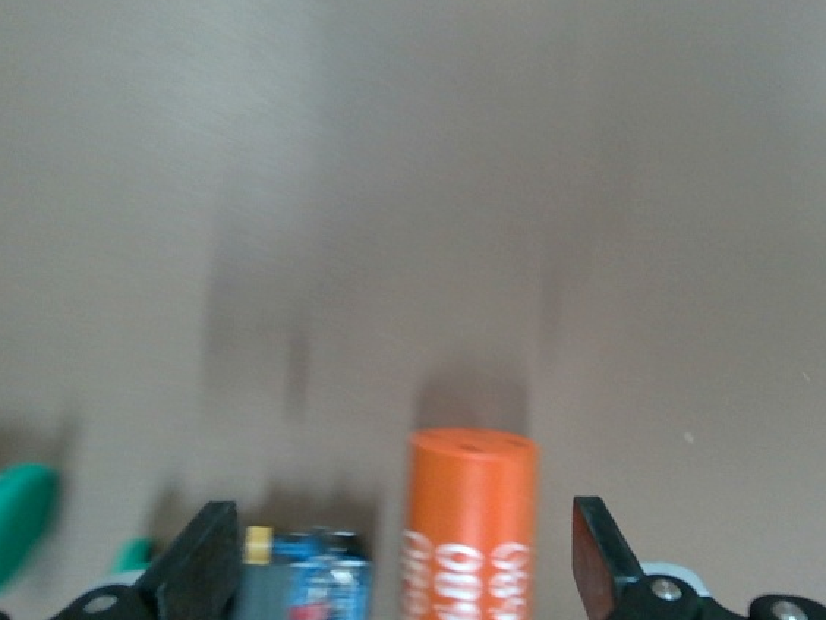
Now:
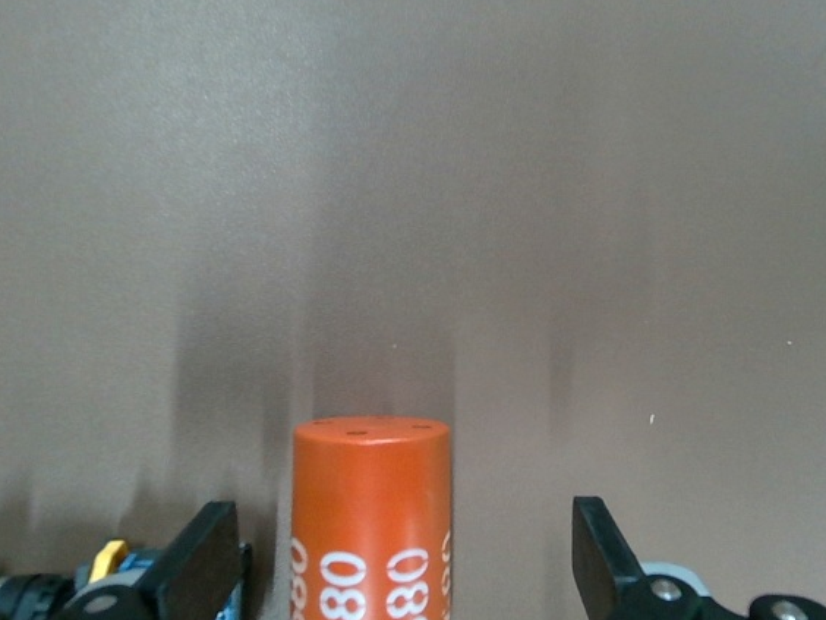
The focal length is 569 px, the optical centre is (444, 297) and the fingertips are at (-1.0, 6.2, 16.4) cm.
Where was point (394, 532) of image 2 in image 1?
[499, 529]
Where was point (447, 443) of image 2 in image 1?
[536, 457]
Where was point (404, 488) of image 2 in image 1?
[506, 494]
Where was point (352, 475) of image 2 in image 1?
[466, 482]
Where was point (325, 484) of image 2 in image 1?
[441, 487]
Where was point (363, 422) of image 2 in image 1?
[467, 436]
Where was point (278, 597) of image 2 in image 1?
[386, 578]
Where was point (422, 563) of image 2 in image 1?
[518, 554]
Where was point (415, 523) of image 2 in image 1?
[514, 523]
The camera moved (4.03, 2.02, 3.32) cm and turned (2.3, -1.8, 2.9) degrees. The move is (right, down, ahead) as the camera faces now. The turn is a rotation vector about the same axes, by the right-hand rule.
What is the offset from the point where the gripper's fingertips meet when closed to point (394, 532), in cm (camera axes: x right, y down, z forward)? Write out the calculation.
Same point in image 1: (499, 529)
Lens distortion: small
Without the rotation = (499, 529) rotated by (-2.3, 1.8, -2.9) degrees = (531, 553)
Disparity in x = 531 - 394 = 137 px
Pixels from centre = 531 - 444 = 87 px
Depth = (focal length × move right - pixels from centre × move ahead) / disparity = (569 × 4.03 - 87 × 3.32) / 137 = (2293.07 - 288.84) / 137 = 2004.23 / 137 = 14.6 cm
Right of the camera = (x - centre x) × depth / focal length = (394 - 444) × 14.6 / 569 = -1.3 cm
Down from the camera = (y - centre y) × depth / focal length = (532 - 297) × 14.6 / 569 = 6.0 cm
Offset = (right, down, depth) - fingertips = (-1.3, 6.0, 14.6) - (-1.0, 6.2, 16.4) = (-0.3, -0.2, -1.8) cm
Between the fingers? yes
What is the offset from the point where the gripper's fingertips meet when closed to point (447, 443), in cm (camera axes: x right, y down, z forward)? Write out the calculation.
Same point in image 1: (536, 457)
Lens distortion: small
Without the rotation = (536, 457) rotated by (-2.3, 1.8, -2.9) degrees = (564, 478)
Disparity in x = 564 - 447 = 117 px
Pixels from centre = 564 - 444 = 120 px
Depth = (focal length × move right - pixels from centre × move ahead) / disparity = (569 × 4.03 - 120 × 3.32) / 117 = (2293.07 - 398.4) / 117 = 1894.67 / 117 = 16.2 cm
Right of the camera = (x - centre x) × depth / focal length = (447 - 444) × 16.2 / 569 = 0.1 cm
Down from the camera = (y - centre y) × depth / focal length = (443 - 297) × 16.2 / 569 = 4.2 cm
Offset = (right, down, depth) - fingertips = (0.1, 4.2, 16.2) - (-1.0, 6.2, 16.4) = (1.1, -2.0, -0.2) cm
Between the fingers? no
